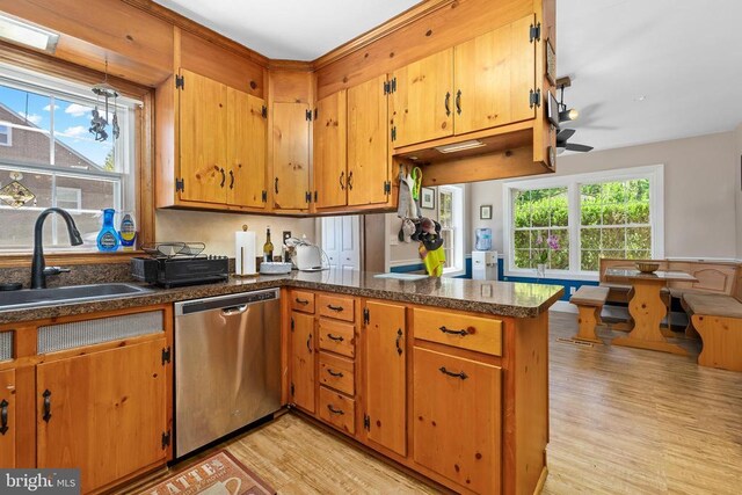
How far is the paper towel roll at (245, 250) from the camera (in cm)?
239.8
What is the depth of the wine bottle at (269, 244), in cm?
280.5
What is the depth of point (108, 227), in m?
2.062
